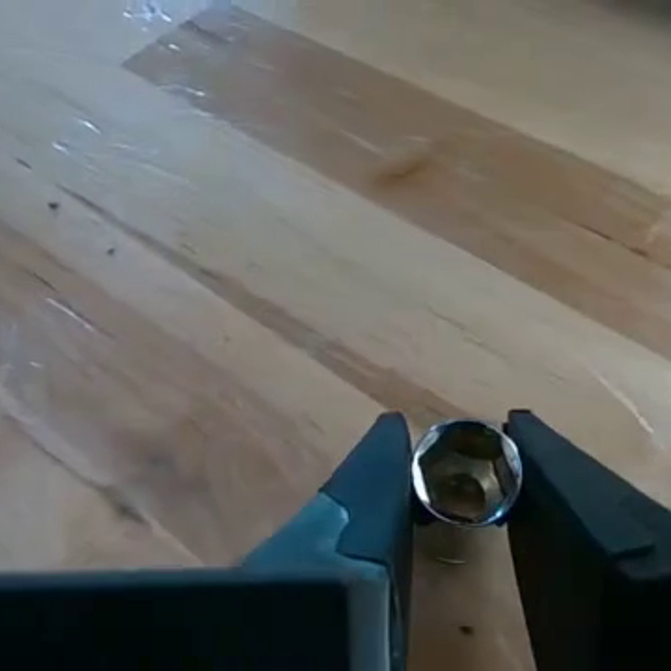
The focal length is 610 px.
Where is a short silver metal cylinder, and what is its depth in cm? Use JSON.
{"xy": [468, 468], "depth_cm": 9.1}
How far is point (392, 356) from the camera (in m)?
0.130
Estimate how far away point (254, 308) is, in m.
0.137
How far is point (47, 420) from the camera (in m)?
0.124
